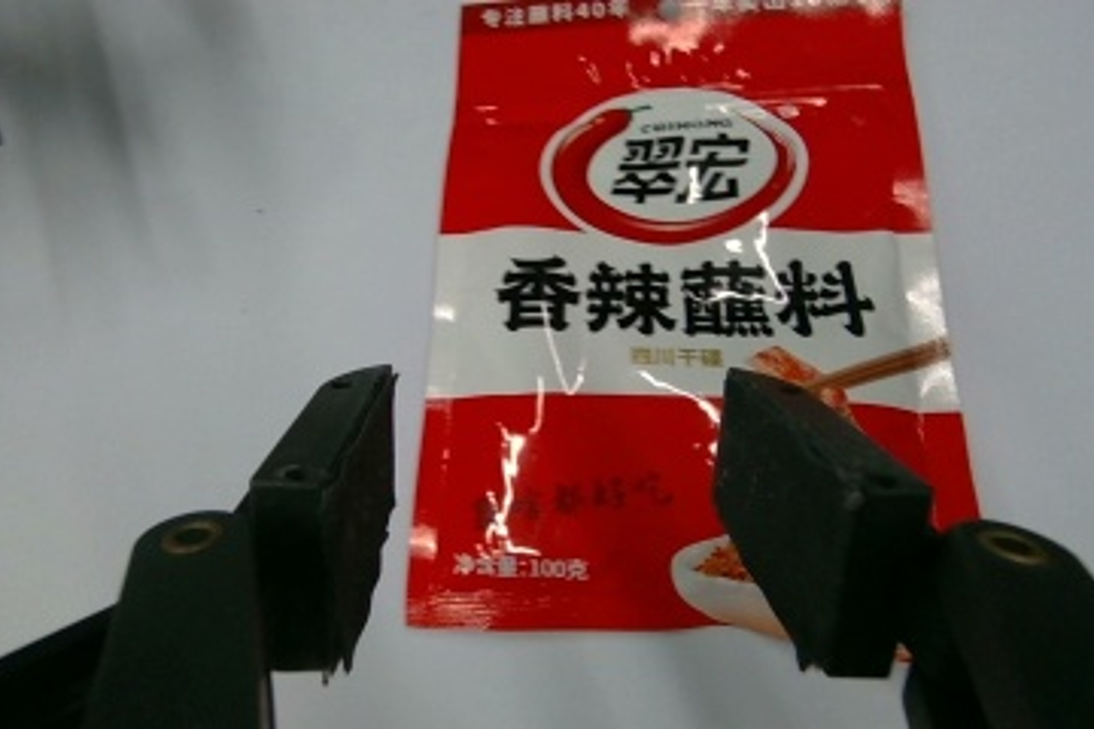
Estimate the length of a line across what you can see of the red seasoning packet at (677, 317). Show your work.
Real size ≈ 15.4 cm
Edges: (436, 317), (940, 317)
Size in pixels = 940 - 436 = 504 px
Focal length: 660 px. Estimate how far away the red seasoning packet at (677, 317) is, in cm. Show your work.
Depth = focal length · real size / size in pixels = 660 · 15.4 / 504 = 20.2 cm
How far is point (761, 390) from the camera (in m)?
0.091
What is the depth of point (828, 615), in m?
0.072
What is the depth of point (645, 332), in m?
0.200
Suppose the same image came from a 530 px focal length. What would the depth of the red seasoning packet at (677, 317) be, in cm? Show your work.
Depth = focal length · real size / size in pixels = 530 · 15.4 / 504 = 16.2 cm
